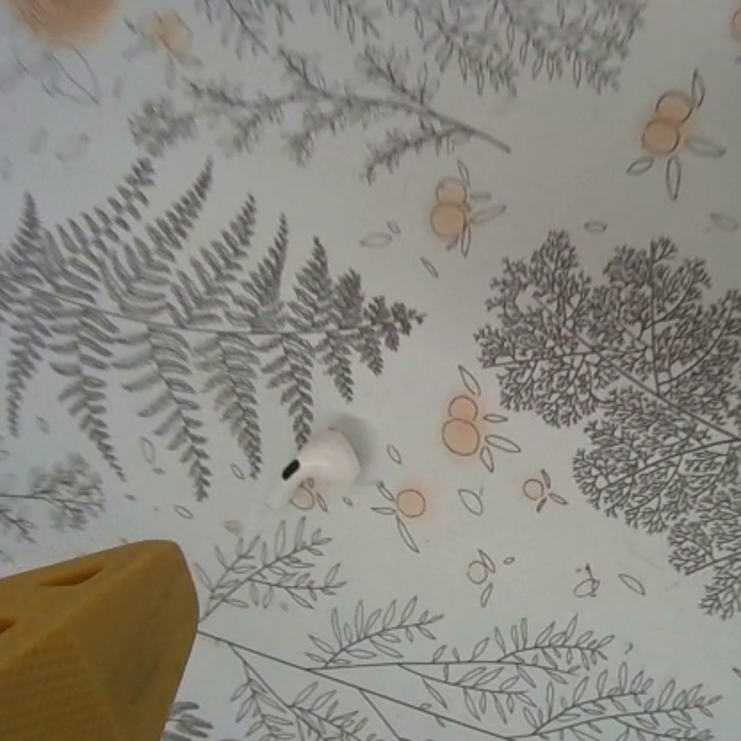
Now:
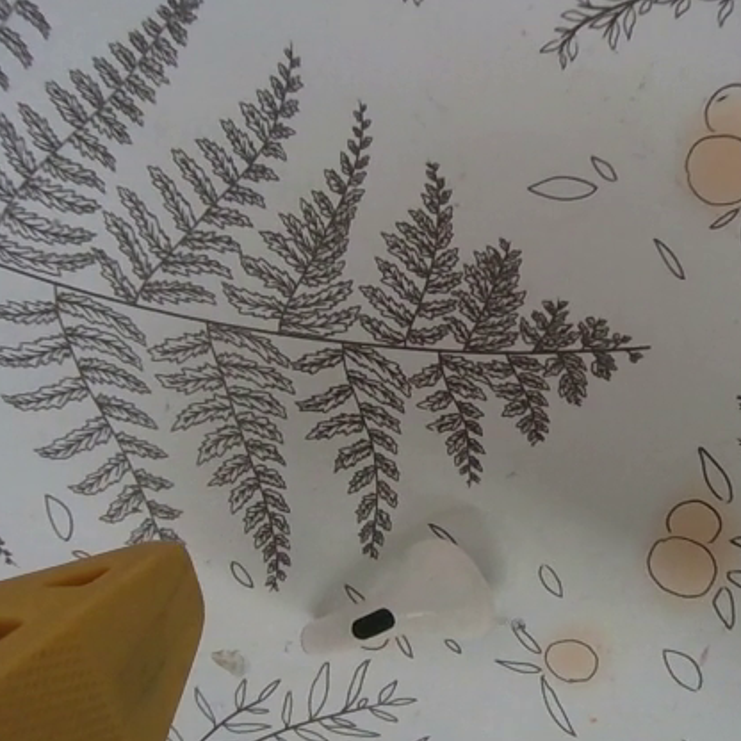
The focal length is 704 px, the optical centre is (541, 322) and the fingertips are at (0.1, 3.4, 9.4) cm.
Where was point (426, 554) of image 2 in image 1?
[329, 445]
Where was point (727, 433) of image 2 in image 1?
[472, 355]
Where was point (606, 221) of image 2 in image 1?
[398, 253]
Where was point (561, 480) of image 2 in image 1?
[393, 394]
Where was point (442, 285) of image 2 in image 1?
[325, 297]
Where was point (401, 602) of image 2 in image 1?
[318, 474]
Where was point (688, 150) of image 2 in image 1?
[431, 213]
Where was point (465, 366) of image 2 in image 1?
[340, 337]
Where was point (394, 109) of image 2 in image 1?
[298, 215]
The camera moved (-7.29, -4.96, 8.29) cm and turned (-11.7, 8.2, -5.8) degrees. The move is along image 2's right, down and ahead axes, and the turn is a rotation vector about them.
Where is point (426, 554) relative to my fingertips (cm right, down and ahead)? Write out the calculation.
Match in image 1: (329, 445)
Lens distortion: small
Without the rotation = (329, 445) rotated by (11.7, -8.2, 5.8) degrees = (212, 275)
Disparity in y = 275 - 554 = -279 px
Pixels from centre = 275 - 322 = -47 px
Depth = (focal length * move down - pixels from centre * move ahead) / disparity = (704 * (-4.96) - (-47) * 8.29) / (-279) = (-3491.84 - (-389.63)) / (-279) = -3102.21 / (-279) = 11.1 cm
Right of the camera = (x - centre x) * depth / focal length = (426 - 541) * 11.1 / 704 = -1.8 cm
Down from the camera = (y - centre y) * depth / focal length = (554 - 322) * 11.1 / 704 = 3.7 cm
Offset = (right, down, depth) - fingertips = (-1.8, 3.7, 11.1) - (0.1, 3.4, 9.4) = (-1.9, 0.3, 1.7) cm
Between the fingers? maybe
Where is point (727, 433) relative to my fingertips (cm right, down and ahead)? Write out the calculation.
Match in image 1: (472, 355)
Lens distortion: small
Without the rotation = (472, 355) rotated by (11.7, -8.2, 5.8) degrees = (371, 197)
Disparity in x = 371 - 727 = -356 px
Pixels from centre = 371 - 541 = -170 px
Depth = (focal length * move right - pixels from centre * move ahead) / disparity = (704 * (-7.29) - (-170) * 8.29) / (-356) = (-5132.16 - (-1409.3)) / (-356) = -3722.86 / (-356) = 10.5 cm
Right of the camera = (x - centre x) * depth / focal length = (727 - 541) * 10.5 / 704 = 2.8 cm
Down from the camera = (y - centre y) * depth / focal length = (433 - 322) * 10.5 / 704 = 1.7 cm
Offset = (right, down, depth) - fingertips = (2.8, 1.7, 10.5) - (0.1, 3.4, 9.4) = (2.7, -1.7, 1.1) cm
Between the fingers? no
